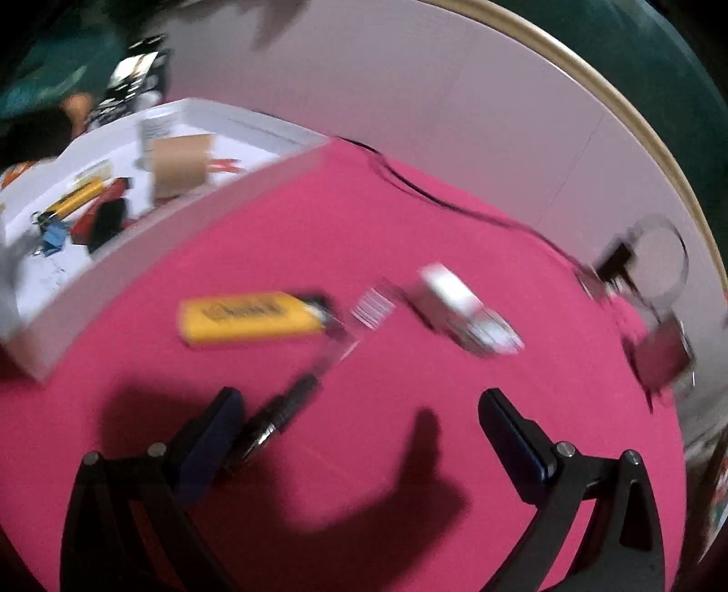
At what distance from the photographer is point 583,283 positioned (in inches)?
11.81

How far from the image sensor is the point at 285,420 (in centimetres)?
10.9

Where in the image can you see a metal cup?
(664,355)

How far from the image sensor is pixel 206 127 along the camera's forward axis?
26.8cm

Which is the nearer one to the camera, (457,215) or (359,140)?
(457,215)

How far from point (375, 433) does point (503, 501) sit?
3.31 inches

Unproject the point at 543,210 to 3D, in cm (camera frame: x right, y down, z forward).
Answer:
(27.4, -14.6, 33.7)

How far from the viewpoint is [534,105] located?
0.24m

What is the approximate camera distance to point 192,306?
12.0cm

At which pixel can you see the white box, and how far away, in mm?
(460,305), 153 mm

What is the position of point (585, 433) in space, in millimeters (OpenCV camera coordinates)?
(175, 99, 149)

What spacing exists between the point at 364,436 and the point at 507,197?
380 millimetres

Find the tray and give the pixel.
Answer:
[182, 228]

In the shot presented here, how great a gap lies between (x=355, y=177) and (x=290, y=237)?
135 millimetres

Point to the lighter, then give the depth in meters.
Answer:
(250,317), 0.127 meters

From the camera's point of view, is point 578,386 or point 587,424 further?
point 578,386

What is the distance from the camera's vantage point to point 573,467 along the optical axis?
0.173ft

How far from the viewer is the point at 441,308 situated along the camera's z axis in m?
0.16

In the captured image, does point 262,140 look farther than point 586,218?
No

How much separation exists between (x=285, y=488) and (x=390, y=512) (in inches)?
1.84

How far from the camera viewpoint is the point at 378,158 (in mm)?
341
